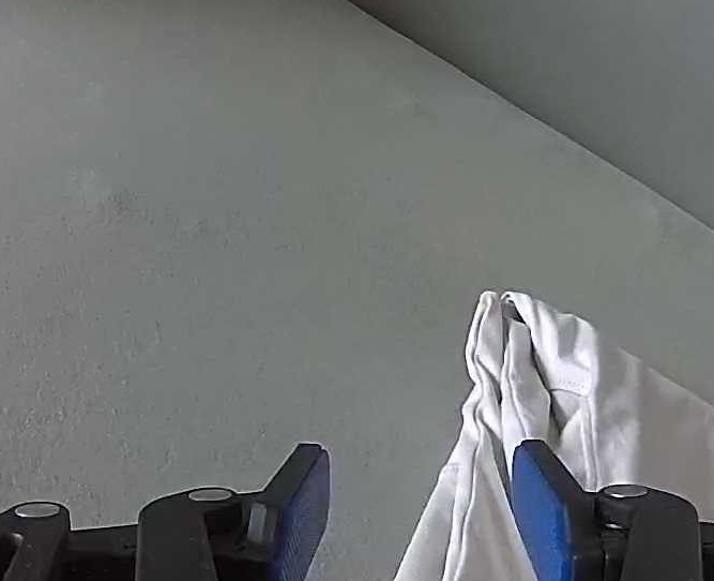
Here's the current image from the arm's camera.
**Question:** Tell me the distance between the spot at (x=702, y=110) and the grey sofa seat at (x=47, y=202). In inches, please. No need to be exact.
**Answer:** 21 inches

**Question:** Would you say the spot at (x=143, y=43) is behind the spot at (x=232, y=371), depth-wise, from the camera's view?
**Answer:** Yes

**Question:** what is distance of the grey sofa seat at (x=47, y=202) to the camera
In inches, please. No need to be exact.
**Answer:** 12 inches

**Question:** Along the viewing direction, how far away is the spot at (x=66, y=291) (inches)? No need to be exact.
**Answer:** 11 inches

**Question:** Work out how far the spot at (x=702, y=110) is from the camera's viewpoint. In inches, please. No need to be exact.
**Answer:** 24 inches

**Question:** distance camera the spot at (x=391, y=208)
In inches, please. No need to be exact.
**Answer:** 16 inches

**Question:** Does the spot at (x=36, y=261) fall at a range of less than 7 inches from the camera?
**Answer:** No

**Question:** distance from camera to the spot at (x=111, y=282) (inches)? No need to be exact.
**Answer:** 11 inches

